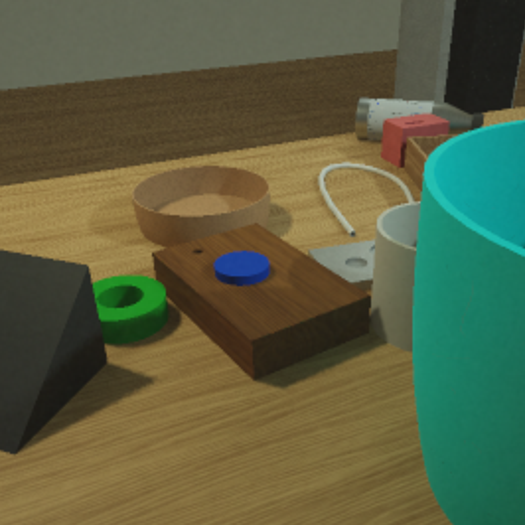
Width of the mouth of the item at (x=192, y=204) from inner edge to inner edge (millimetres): 122
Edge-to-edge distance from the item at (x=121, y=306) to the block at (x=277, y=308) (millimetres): 7
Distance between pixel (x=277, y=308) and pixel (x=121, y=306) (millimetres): 130
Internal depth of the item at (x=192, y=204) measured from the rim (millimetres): 29
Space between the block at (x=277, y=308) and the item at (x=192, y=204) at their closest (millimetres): 25
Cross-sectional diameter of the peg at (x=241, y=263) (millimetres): 39
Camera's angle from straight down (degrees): 63
